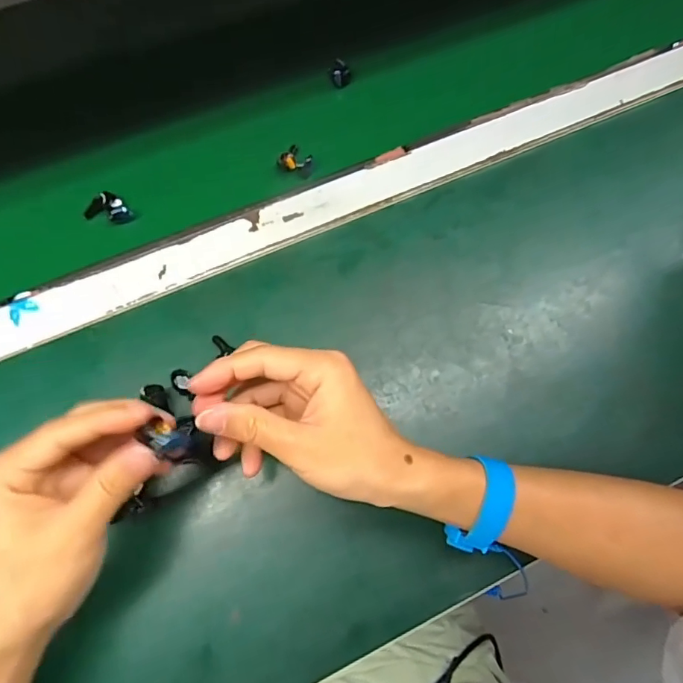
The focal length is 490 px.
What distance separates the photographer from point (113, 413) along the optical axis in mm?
252

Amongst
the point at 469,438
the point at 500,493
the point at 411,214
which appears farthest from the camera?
the point at 411,214

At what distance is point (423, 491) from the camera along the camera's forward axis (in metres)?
0.28

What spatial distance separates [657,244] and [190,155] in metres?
0.43

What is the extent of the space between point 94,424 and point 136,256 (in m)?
0.19

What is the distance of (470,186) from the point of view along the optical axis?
0.43 metres

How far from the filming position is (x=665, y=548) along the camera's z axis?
0.29m

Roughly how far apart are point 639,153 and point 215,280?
39.2 centimetres

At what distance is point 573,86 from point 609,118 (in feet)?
0.17

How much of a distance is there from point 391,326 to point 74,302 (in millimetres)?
249

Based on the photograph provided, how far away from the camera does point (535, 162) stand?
43.7 centimetres

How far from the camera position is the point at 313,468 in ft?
0.89

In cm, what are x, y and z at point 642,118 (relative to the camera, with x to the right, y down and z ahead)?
(27.3, -20.2, 44.8)

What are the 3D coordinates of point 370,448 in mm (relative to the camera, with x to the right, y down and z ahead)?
(16, 60, 275)

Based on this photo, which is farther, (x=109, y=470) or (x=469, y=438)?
(x=469, y=438)

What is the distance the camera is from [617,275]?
0.42m

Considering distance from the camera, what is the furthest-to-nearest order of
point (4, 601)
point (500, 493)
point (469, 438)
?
1. point (469, 438)
2. point (500, 493)
3. point (4, 601)

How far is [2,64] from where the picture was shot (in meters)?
1.07

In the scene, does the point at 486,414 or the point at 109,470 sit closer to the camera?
the point at 109,470

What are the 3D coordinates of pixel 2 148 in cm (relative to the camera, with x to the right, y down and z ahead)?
(-78.5, -44.7, 114.3)

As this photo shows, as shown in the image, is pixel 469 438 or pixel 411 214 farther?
pixel 411 214

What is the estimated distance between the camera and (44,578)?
0.779ft

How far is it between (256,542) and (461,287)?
0.25m
